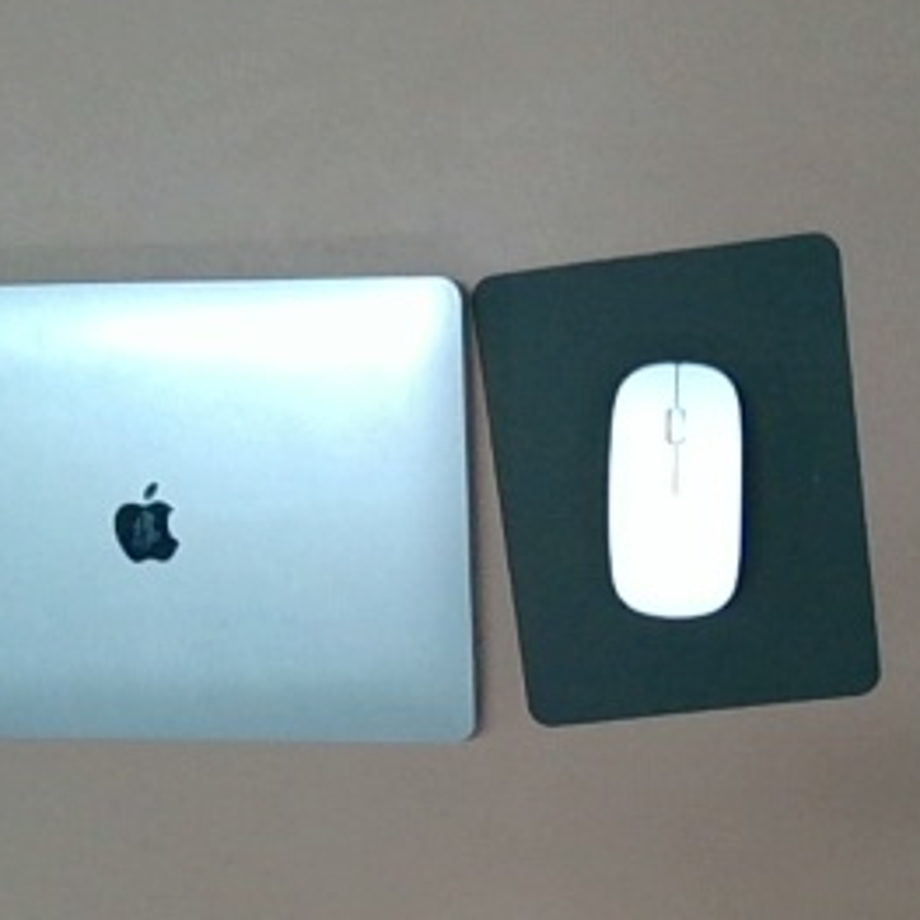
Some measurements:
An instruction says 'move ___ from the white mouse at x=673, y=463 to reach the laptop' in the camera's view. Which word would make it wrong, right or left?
right
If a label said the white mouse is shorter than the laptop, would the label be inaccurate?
no
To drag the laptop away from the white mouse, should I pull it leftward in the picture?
yes
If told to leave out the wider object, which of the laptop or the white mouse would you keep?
the white mouse
